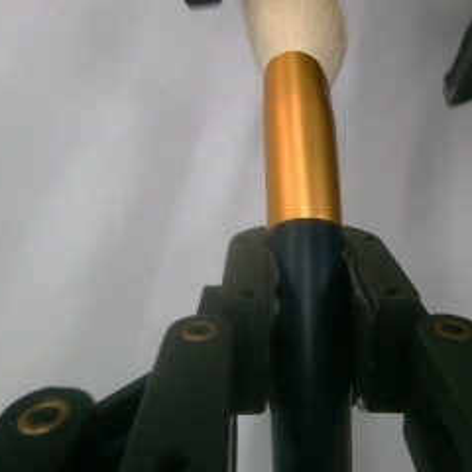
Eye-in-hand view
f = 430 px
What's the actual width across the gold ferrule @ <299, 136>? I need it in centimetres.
Maybe 1.5 cm.
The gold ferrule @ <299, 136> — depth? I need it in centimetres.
8.9 cm or so.
